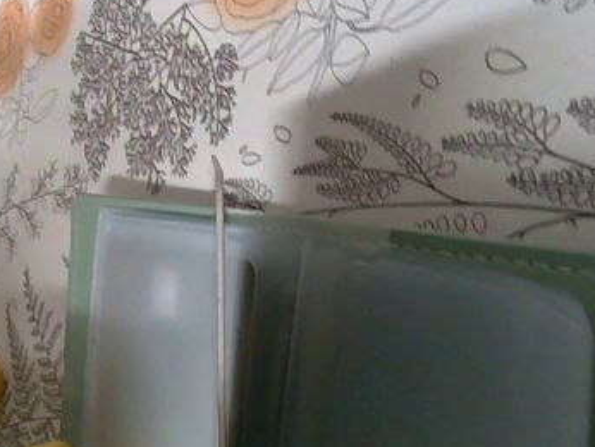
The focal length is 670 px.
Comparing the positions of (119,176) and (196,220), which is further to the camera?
(119,176)

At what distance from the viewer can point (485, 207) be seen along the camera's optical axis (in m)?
0.11

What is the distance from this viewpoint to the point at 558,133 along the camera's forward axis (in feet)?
0.33

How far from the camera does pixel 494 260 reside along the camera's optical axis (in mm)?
105

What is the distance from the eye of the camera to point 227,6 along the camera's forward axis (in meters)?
0.16

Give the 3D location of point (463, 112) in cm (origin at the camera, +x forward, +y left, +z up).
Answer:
(11.1, -2.6, 1.8)

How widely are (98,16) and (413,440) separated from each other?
0.512ft

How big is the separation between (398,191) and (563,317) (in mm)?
37

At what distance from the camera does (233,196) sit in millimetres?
149

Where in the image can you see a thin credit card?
(220,336)

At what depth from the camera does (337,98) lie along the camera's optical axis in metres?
0.13

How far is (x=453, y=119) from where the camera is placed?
11.2cm

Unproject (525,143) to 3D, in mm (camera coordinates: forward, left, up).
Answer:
(104, -33, 12)

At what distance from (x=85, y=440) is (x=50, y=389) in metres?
0.04

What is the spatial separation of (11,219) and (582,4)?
20.0cm

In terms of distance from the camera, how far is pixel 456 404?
10.0 centimetres

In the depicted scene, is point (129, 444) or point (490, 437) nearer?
point (490, 437)
